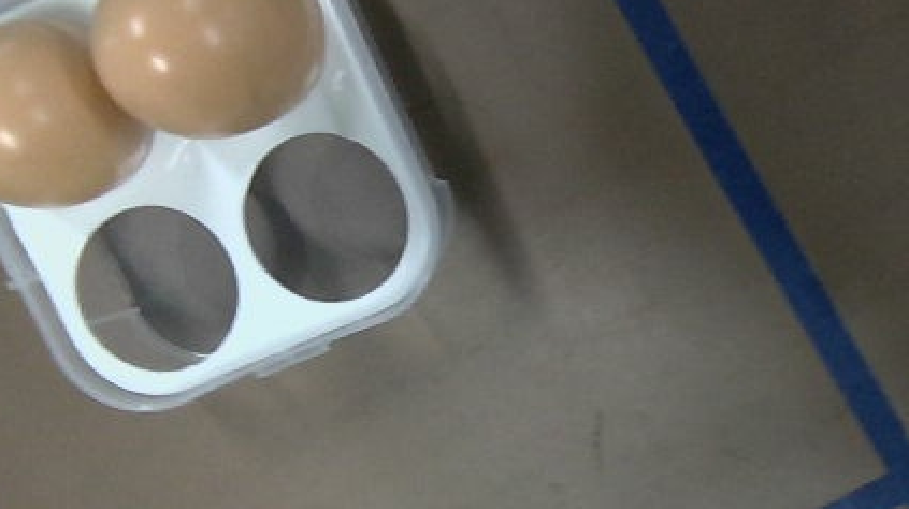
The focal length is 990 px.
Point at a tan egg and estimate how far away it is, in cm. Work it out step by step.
Pixel: (209, 33)
Opposite edges: (93, 37), (323, 37)
Size in the image = 323 - 93 = 230 px
Physical size ~ 4.7 cm
Depth = focal length * physical size / size in the image = 990 * 4.7 / 230 = 20.2 cm
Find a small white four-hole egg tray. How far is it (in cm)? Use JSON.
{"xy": [200, 181], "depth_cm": 23.8}
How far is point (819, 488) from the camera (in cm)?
27.4
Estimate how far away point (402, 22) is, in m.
0.258
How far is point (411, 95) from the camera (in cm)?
26.2
